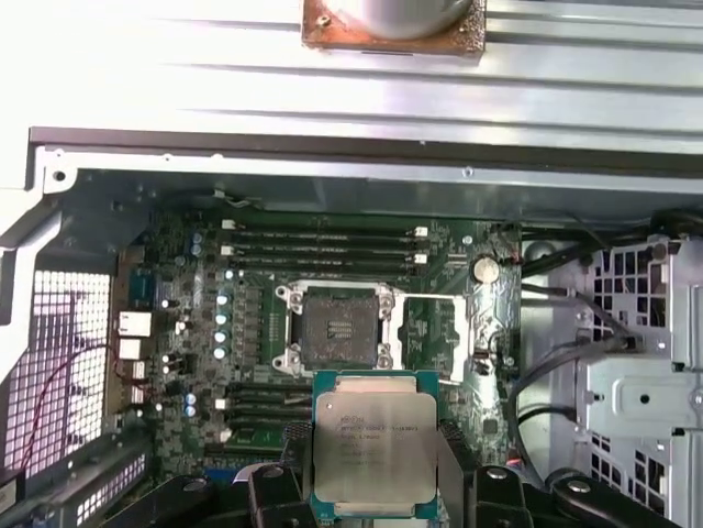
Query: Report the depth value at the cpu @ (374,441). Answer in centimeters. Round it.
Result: 15 cm
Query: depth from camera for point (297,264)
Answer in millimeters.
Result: 344 mm
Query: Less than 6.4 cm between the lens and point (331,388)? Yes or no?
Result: No
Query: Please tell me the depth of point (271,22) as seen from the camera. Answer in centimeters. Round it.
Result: 38 cm
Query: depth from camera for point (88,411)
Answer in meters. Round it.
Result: 0.28 m
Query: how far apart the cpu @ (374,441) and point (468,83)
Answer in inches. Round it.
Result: 13 in
